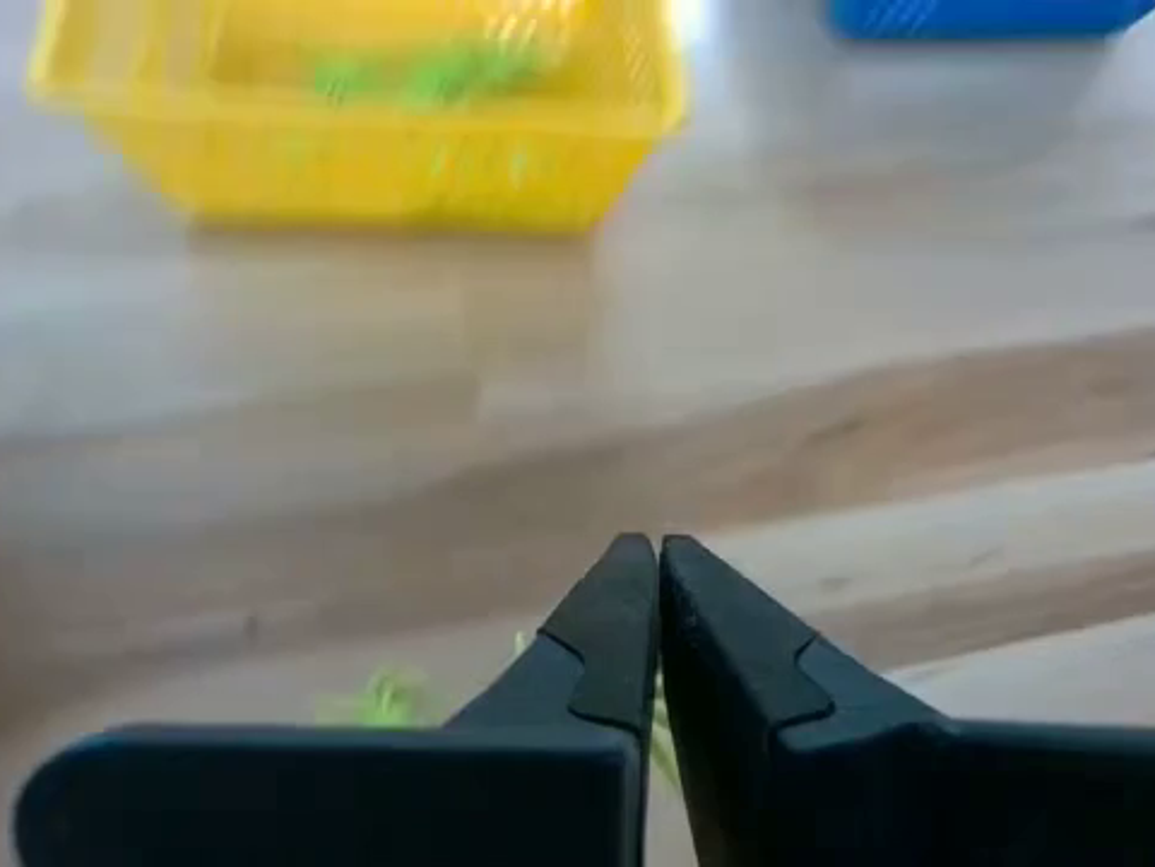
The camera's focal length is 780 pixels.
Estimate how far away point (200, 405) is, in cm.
21.3
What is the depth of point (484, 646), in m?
0.198
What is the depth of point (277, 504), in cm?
20.5
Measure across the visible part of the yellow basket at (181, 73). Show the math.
Actual size: about 14.3 cm
Edge pixels: (83, 114), (682, 114)
Size in pixels = 682 - 83 = 599 px
